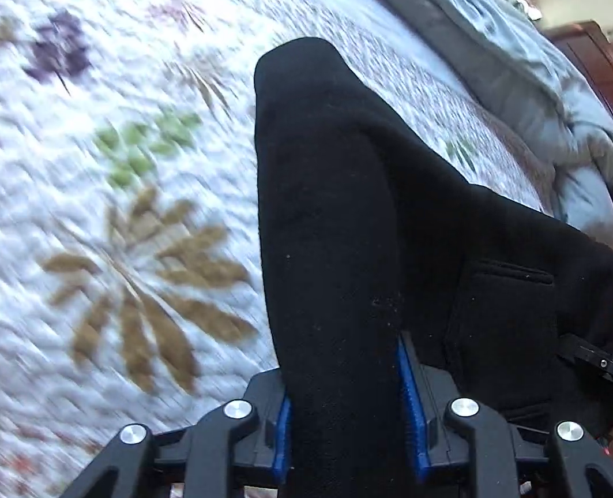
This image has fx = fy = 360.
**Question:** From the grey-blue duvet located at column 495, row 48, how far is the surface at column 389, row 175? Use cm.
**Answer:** In the real scene, the grey-blue duvet located at column 495, row 48 and the surface at column 389, row 175 are separated by 84.4 cm, point to point.

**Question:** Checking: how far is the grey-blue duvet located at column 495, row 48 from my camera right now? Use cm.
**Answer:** The range from the camera to the grey-blue duvet located at column 495, row 48 is 68.3 cm.

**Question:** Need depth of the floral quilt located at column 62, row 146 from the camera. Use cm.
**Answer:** The floral quilt located at column 62, row 146 sits 19.8 cm from the camera.

